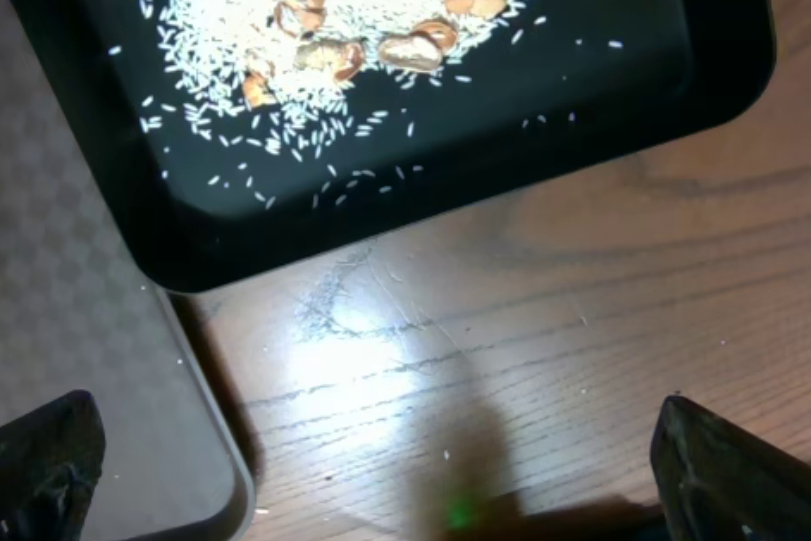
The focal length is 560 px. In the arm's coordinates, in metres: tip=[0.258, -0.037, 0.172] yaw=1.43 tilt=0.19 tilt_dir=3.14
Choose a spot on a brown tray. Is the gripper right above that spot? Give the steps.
Brown tray: at (14, 310)
Where the gripper would land: (381, 237)
Gap right in the image ≈ -0.195 m
Gap up in the image ≈ -0.053 m
Image right, in the arm's axes = (cos(yaw), sin(yaw)) = (cos(1.43), sin(1.43)) = (0.140, 0.990)
Image up, in the arm's axes = (-sin(yaw), cos(yaw)) = (-0.990, 0.140)
Move = gap right × image right + gap up × image up = -0.195 × (0.140, 0.990) + (-0.053) × (-0.990, 0.140) = (0.025, -0.200) m
Target = tip + move = (0.258, -0.037) + (0.025, -0.200) = (0.283, -0.237) m
Length of the move = √(0.025² + (-0.200)²) = 0.202 m
Lined up (within 0.02 m)? 0.202 ≥ 0.02, so no
